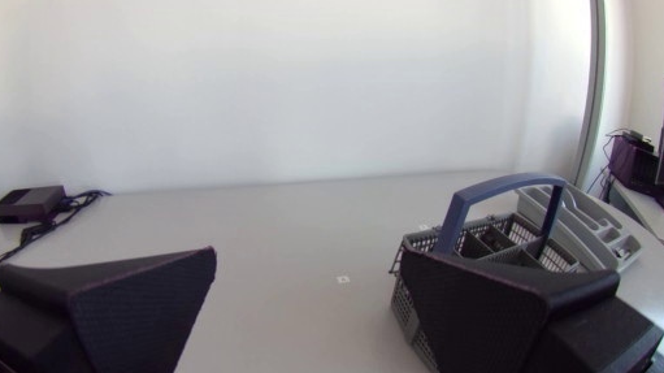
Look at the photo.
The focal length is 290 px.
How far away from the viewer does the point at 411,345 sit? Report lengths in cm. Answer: Estimated at 32.2 cm.
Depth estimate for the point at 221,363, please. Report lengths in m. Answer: Maybe 0.284 m.
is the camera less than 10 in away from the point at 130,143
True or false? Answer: false
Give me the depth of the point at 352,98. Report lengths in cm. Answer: Around 73.2 cm.
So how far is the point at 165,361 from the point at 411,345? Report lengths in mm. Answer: The distance is about 334 mm.
